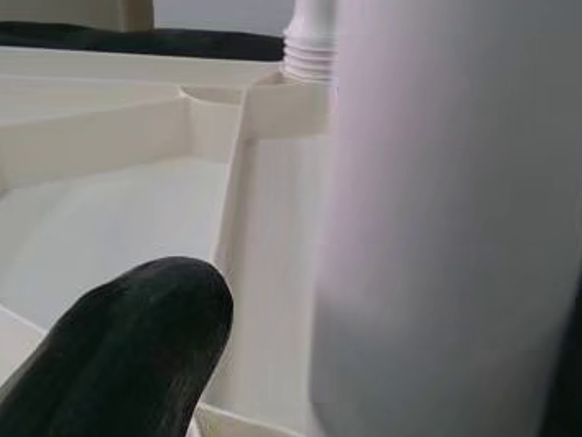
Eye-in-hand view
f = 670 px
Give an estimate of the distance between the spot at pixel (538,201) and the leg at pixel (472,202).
The 3D distance between the spot at pixel (538,201) and the leg at pixel (472,202) comes to 0.8 centimeters.

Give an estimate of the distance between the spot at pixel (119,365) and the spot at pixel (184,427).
The 3D distance between the spot at pixel (119,365) and the spot at pixel (184,427) comes to 1.5 centimeters.

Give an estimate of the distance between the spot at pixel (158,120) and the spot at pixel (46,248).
The 3D distance between the spot at pixel (158,120) and the spot at pixel (46,248) comes to 10.7 centimeters.

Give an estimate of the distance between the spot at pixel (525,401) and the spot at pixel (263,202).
The 3D distance between the spot at pixel (525,401) and the spot at pixel (263,202) comes to 18.4 centimeters.

